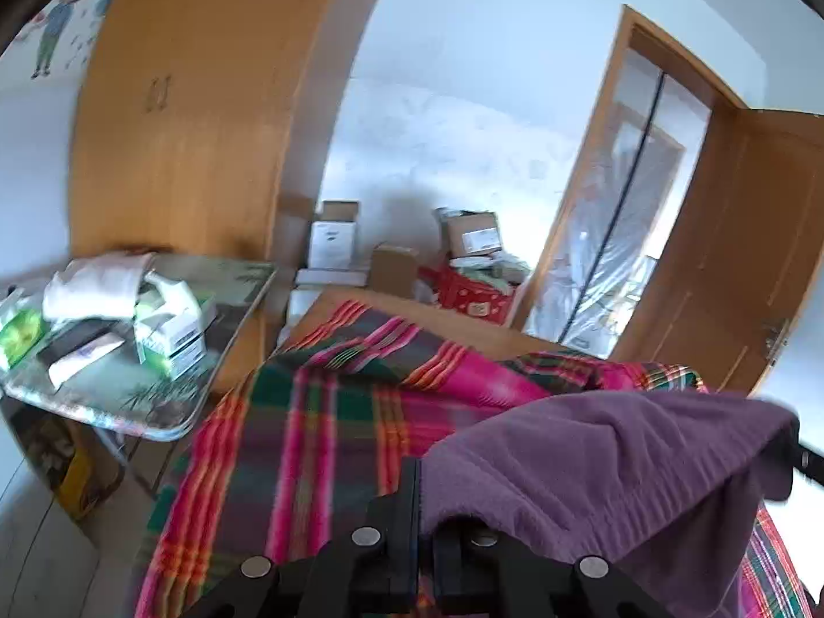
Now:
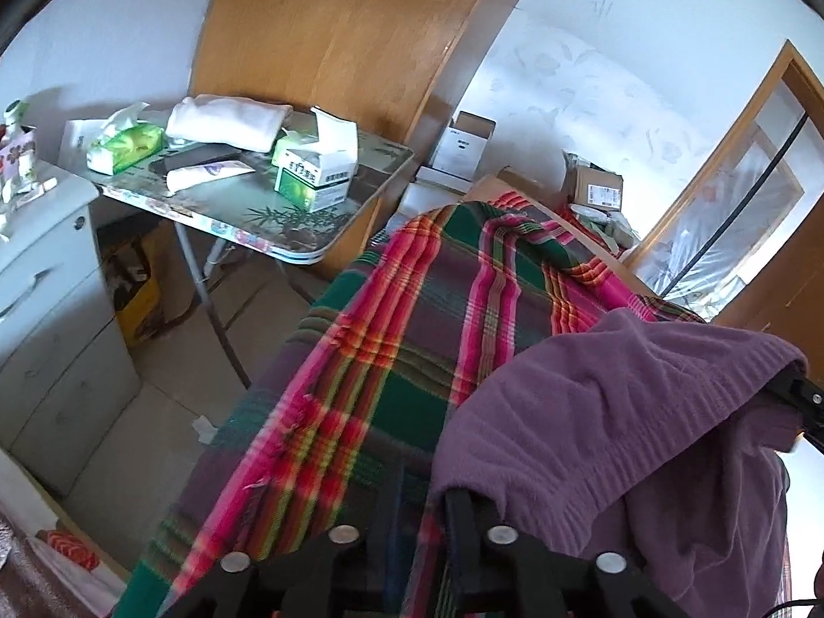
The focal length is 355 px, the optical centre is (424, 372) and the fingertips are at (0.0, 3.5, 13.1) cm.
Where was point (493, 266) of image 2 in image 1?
[305, 422]
